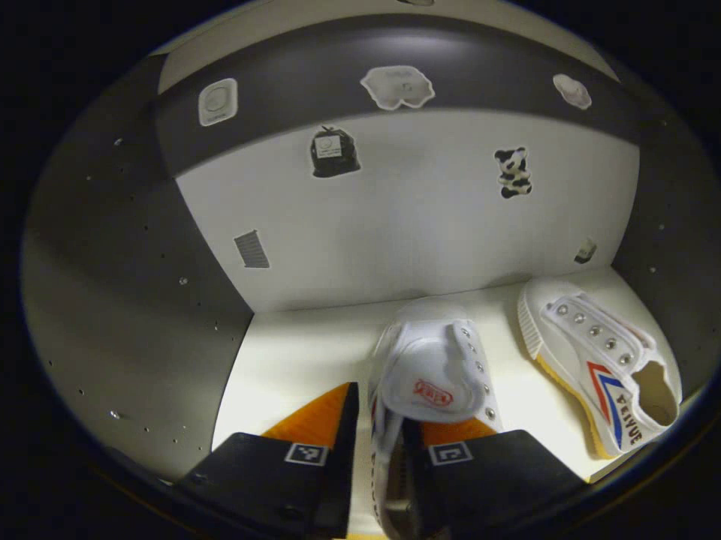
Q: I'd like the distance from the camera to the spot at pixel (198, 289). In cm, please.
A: 18.8 centimeters
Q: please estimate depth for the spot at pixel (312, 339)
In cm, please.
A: 23.8 centimeters
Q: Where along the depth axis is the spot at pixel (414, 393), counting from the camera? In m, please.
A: 0.113 meters
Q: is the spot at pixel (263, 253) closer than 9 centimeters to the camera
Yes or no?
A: no
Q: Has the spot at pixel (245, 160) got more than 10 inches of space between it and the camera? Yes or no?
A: no
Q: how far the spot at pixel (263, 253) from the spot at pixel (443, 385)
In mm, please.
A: 193 millimeters
